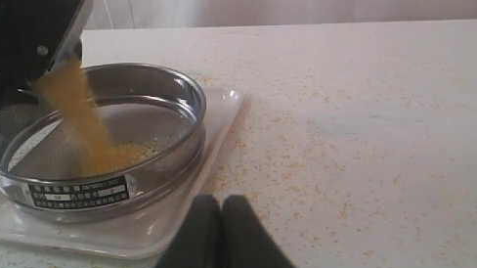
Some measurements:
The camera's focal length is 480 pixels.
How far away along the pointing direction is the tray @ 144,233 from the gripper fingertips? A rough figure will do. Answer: Around 22cm.
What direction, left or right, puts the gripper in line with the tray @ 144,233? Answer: Left.
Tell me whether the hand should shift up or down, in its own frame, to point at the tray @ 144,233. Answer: Down.
